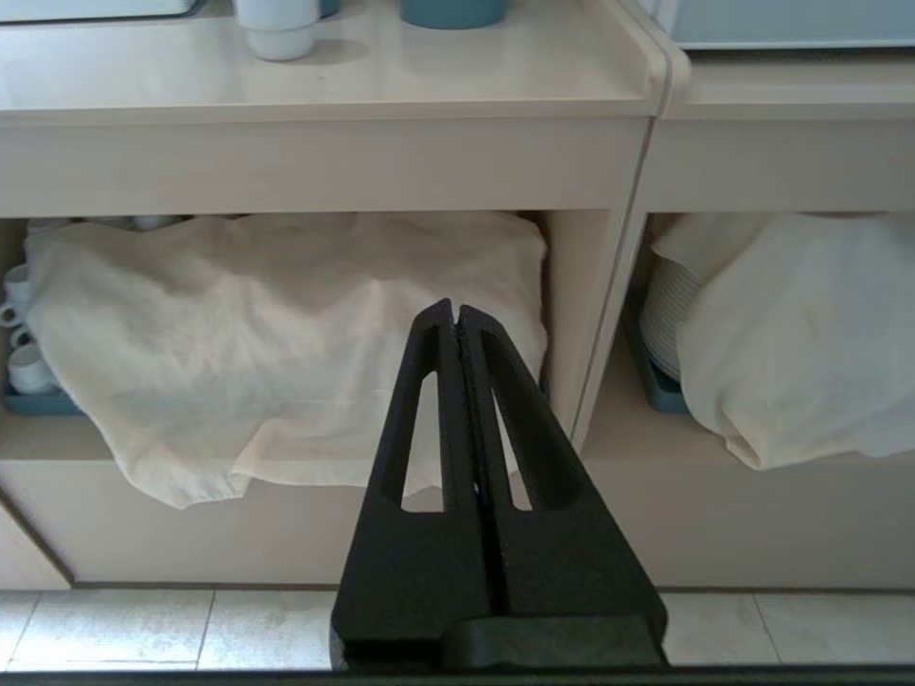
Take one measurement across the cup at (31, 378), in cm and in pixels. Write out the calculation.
Real size ≈ 7.0 cm
Endpoints: (17, 350), (39, 394)
Size in the image = sqrt((39 - 17)^2 + (394 - 350)^2) = 49 px
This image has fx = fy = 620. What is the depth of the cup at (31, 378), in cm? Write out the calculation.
Depth = focal length * real size / size in the image = 620 * 7.0 / 49 = 88.6 cm
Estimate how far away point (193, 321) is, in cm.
81.4
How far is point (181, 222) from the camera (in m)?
0.902
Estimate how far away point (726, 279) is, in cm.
74.1
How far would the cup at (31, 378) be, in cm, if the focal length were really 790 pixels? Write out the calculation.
Depth = focal length * real size / size in the image = 790 * 7.0 / 49 = 112.9 cm
